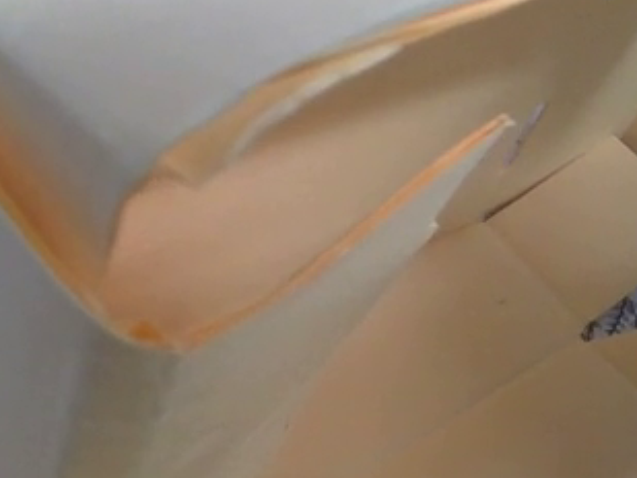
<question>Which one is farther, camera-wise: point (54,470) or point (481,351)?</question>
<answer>point (481,351)</answer>
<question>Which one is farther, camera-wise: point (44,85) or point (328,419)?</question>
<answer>point (328,419)</answer>
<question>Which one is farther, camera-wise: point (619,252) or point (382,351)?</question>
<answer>point (619,252)</answer>
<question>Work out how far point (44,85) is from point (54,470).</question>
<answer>35 millimeters</answer>
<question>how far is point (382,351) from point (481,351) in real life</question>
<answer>24 millimeters</answer>
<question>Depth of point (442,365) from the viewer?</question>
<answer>178 millimeters</answer>
